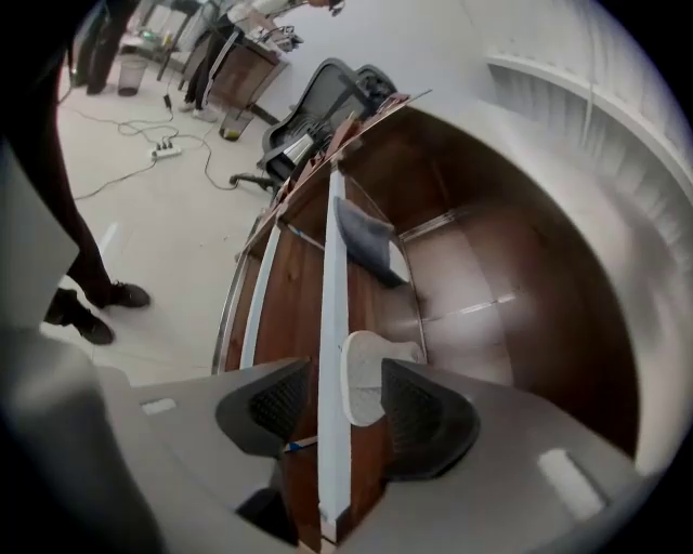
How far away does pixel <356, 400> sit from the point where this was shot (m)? Pixel <356, 400> sits about 0.152m away.
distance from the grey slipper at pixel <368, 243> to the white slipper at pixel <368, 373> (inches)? Roughly 7.9in in a straight line.
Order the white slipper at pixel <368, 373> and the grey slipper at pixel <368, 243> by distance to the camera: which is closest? Looks like the white slipper.
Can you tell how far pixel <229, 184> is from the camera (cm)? The depth is 90.8cm.
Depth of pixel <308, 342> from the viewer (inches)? Estimated at 19.7in.
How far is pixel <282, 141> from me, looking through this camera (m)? That's 0.714m.
